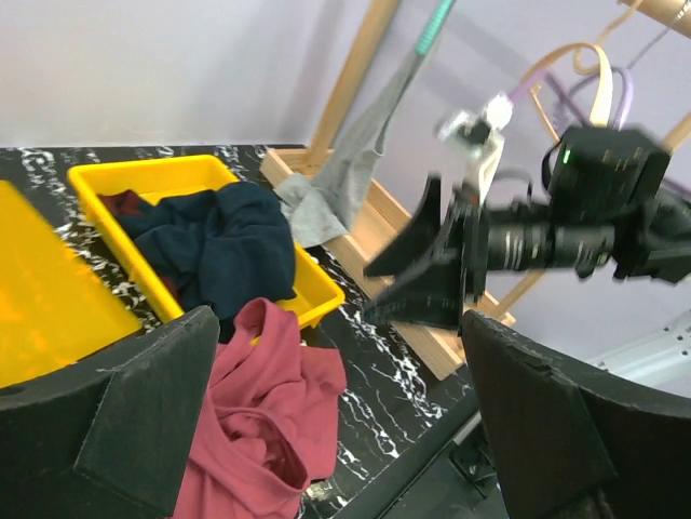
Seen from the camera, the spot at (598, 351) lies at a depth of eighty-three centimetres.
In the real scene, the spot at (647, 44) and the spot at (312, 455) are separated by eighty-one centimetres, point to point.
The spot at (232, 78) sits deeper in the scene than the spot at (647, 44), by fifteen centimetres.
